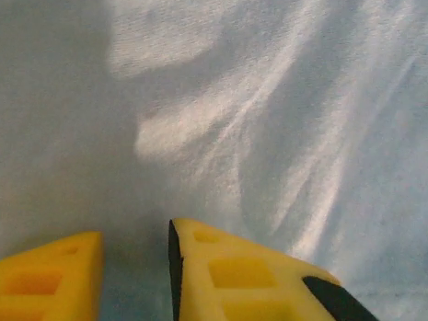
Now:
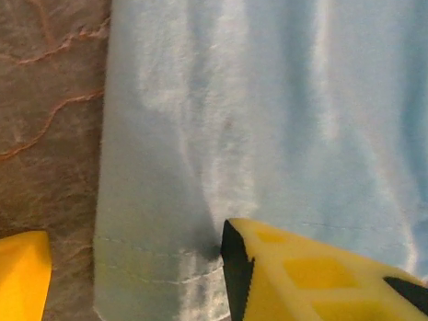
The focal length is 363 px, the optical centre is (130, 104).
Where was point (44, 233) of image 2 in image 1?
on the gripper
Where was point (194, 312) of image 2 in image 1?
out of view
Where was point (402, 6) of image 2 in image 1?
out of view
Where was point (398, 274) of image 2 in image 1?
on the gripper
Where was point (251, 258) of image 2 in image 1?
on the gripper
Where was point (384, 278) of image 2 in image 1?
on the gripper
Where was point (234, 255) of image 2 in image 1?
on the gripper
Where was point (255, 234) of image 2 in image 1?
on the gripper
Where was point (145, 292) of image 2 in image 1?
out of view
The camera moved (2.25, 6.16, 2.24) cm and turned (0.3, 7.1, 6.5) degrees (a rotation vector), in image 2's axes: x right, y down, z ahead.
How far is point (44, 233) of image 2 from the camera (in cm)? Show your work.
In image 1: it moves with the camera, so can't triangulate
Depth: about 8.9 cm
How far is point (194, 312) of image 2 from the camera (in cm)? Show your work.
In image 1: out of view, so can't triangulate
Depth: about 10.7 cm
